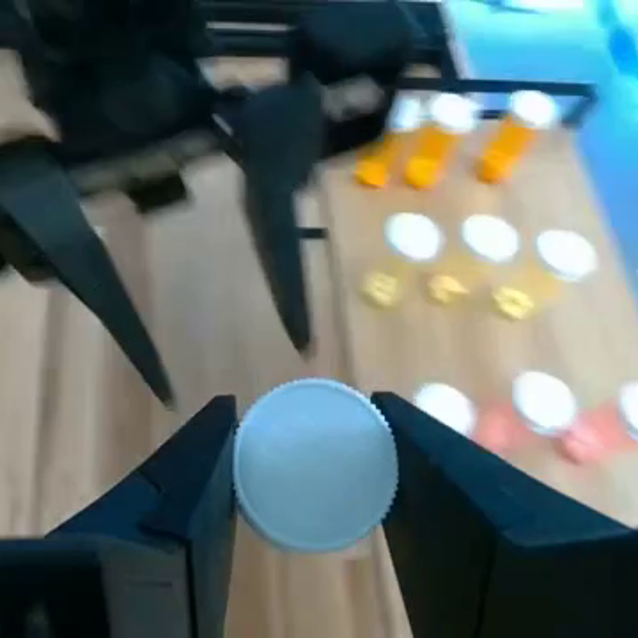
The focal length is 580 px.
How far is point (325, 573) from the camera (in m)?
0.42
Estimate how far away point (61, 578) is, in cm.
3.6
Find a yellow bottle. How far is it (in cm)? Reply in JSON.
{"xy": [532, 116], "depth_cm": 34.7}
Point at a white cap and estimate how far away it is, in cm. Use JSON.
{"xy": [316, 449], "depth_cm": 8.8}
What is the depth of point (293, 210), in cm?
18.7
